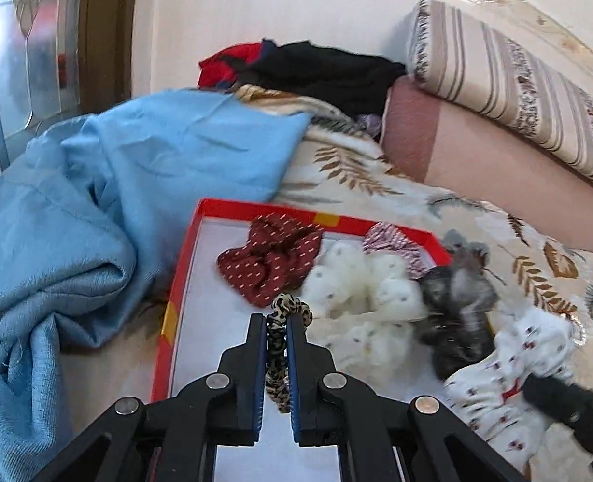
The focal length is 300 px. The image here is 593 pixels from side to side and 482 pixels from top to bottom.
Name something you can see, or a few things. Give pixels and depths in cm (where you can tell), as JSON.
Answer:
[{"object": "leopard-print scrunchie", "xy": [281, 347]}, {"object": "dark red dotted scrunchie", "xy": [267, 261], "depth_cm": 21.7}, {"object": "light blue cloth", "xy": [54, 232], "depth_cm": 15.6}, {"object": "pink bolster", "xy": [474, 149], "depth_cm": 53.1}, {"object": "striped cushion", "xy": [523, 87]}, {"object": "grey furry scrunchie", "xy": [455, 304], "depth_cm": 19.2}]

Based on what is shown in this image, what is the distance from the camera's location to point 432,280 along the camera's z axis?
0.217 m

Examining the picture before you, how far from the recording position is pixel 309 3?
2.166ft

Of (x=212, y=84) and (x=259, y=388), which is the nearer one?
(x=259, y=388)

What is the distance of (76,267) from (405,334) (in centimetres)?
22.2

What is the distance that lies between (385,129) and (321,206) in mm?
354

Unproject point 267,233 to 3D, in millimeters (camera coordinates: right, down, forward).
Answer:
(-23, -6, 239)

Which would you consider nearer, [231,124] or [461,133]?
[231,124]

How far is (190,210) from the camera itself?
0.280 metres

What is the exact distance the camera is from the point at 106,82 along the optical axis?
0.737 m

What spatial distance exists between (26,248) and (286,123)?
1.479 feet

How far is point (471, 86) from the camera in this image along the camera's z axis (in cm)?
44.8

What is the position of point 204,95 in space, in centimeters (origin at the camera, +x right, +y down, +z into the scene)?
(-17.9, -29.1, 52.3)

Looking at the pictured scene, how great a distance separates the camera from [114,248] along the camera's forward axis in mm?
152

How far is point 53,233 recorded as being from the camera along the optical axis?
0.153 m

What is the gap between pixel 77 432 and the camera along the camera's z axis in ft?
0.370

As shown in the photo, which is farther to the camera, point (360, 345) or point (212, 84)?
point (212, 84)

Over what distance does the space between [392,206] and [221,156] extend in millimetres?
260
